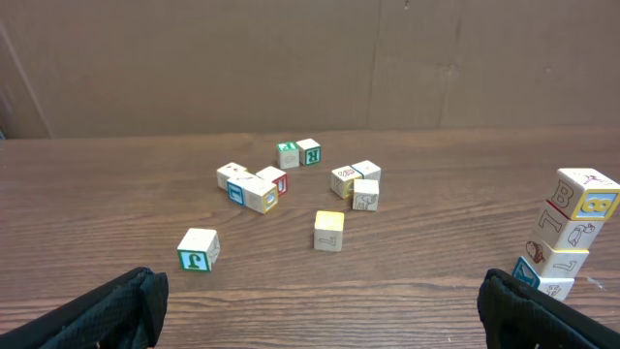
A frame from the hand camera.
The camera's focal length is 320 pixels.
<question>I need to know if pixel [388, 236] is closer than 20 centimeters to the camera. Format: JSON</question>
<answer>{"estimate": false}</answer>
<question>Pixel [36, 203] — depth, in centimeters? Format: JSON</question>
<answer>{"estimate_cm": 41.4}</answer>
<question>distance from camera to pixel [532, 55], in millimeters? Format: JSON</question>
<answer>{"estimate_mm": 580}</answer>
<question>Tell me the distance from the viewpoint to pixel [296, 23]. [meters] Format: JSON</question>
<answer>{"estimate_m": 0.537}</answer>
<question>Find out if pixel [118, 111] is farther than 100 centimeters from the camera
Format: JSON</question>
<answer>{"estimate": false}</answer>
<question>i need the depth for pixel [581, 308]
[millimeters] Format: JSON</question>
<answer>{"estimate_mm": 279}</answer>
